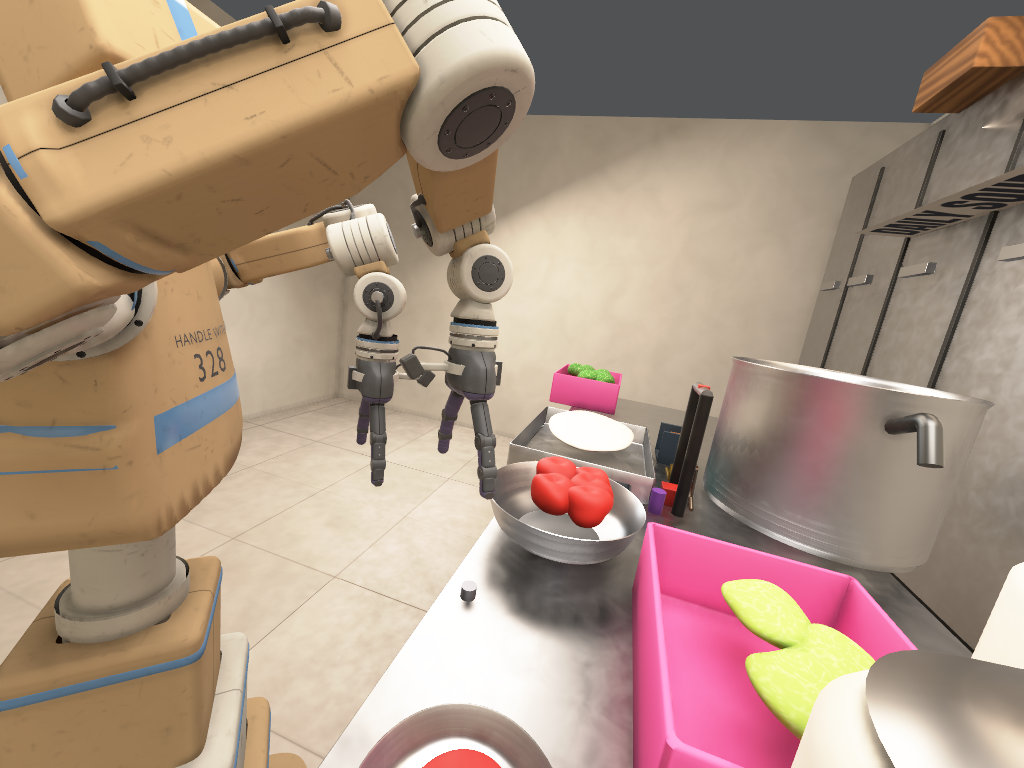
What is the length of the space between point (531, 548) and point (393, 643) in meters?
1.16

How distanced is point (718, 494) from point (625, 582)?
1.812 ft

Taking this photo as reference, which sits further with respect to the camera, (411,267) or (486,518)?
(411,267)

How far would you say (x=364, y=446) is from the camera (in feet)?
10.85

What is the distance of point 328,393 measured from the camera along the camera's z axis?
14.577ft

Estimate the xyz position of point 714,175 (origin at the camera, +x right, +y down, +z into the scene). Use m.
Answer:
(1.643, -1.691, 3.210)

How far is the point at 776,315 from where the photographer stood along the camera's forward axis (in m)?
3.23

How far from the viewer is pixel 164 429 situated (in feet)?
1.19

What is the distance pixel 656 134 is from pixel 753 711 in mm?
3831

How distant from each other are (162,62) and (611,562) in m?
0.89

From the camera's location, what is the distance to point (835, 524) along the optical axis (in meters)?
0.92

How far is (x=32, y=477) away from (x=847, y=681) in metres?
0.64

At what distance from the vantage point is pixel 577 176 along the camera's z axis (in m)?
3.51

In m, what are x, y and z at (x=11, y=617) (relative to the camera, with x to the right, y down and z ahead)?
(-1.770, 0.826, 1.399)

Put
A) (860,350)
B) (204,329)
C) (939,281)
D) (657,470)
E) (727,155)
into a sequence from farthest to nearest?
(727,155) → (860,350) → (939,281) → (657,470) → (204,329)

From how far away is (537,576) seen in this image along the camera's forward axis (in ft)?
2.40

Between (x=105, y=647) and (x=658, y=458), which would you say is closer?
(x=105, y=647)

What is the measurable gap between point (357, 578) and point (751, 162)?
393.5cm

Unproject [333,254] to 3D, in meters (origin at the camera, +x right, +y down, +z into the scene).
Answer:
(-0.227, -0.165, 0.503)

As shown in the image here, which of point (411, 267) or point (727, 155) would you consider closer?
point (727, 155)

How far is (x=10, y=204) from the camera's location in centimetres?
17.4

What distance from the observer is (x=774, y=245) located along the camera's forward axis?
10.380 ft

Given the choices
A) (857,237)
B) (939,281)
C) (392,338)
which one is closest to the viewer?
(392,338)
